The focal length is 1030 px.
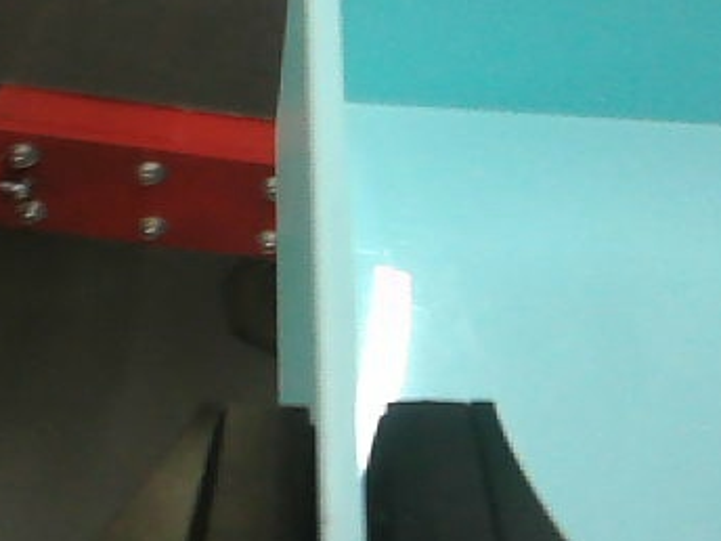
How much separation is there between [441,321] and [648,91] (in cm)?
7.7

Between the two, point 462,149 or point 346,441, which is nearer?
point 346,441

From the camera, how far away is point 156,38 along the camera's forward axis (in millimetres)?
752

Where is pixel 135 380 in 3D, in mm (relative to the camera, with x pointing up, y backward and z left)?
(-159, -1519, 327)

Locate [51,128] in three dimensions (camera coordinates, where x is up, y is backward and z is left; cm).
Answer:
(9.3, -67.5, 20.4)

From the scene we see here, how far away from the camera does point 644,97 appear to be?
0.816 ft

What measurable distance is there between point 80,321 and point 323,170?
155.1 centimetres

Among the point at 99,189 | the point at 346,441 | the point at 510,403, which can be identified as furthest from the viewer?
the point at 99,189

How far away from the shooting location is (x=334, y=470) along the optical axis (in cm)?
9.1

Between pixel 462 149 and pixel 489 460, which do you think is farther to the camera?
pixel 462 149

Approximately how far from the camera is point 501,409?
21.3 cm

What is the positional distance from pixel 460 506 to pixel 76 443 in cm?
139.5

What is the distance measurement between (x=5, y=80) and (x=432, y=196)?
21.13 inches

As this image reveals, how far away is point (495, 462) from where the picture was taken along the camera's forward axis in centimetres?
9.6

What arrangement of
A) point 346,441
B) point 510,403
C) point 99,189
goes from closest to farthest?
point 346,441
point 510,403
point 99,189

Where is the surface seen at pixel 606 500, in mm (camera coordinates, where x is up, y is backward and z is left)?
(-44, -210, -48)

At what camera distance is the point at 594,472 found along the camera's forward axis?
212 millimetres

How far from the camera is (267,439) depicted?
10.1cm

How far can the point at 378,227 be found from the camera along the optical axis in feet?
0.775

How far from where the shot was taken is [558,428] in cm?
21.5

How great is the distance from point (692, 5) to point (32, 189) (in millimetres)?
560
